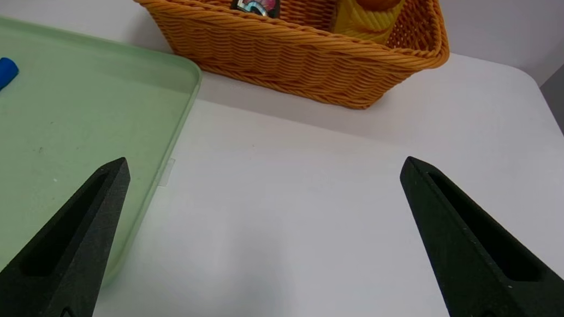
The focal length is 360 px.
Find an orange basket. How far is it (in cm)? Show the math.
Position in the image: (282, 54)
Edge pixels: (171, 46), (447, 46)
Span in pixels = 447 - 171 = 276 px
True span ≈ 26.1 cm
Distance = focal length * true span / span in pixels = 360 * 26.1 / 276 = 34.0 cm
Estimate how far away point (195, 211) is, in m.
0.282
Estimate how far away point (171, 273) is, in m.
0.249
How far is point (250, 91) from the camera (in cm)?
37.7
